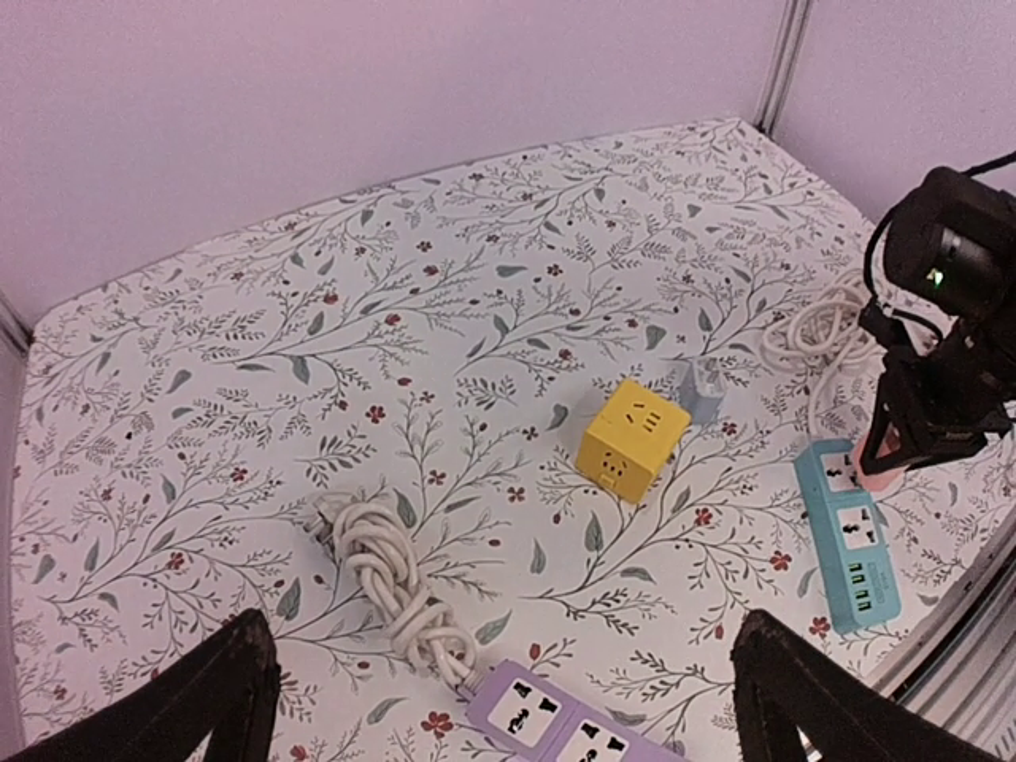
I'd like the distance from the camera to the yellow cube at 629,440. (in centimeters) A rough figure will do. The camera is 36 cm from the yellow cube at 629,440.
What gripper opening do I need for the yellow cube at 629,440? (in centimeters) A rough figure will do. Around 6 cm, I'd say.
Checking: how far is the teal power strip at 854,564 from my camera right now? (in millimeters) Roughly 331 mm from the viewpoint.
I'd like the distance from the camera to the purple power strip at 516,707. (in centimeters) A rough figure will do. Its depth is about 28 cm.
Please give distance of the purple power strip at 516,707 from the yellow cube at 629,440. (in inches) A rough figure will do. Around 8 in, point to point.
